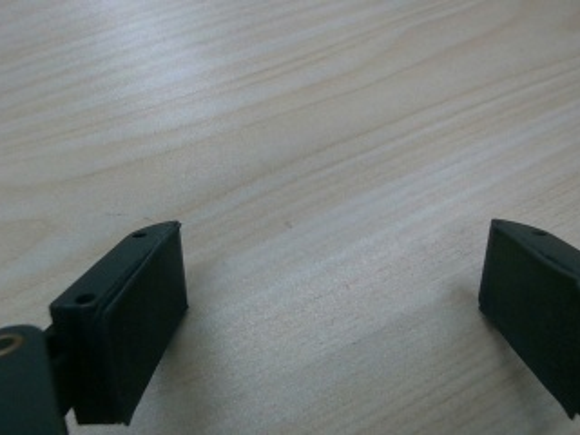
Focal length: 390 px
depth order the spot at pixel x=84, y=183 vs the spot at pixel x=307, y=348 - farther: the spot at pixel x=84, y=183
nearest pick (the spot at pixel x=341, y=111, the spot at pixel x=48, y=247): the spot at pixel x=48, y=247
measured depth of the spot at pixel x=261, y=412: 9.4 centimetres
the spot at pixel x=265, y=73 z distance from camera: 14.6 centimetres
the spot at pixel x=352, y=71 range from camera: 14.7 centimetres
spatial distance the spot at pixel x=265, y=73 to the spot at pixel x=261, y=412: 11.3 centimetres
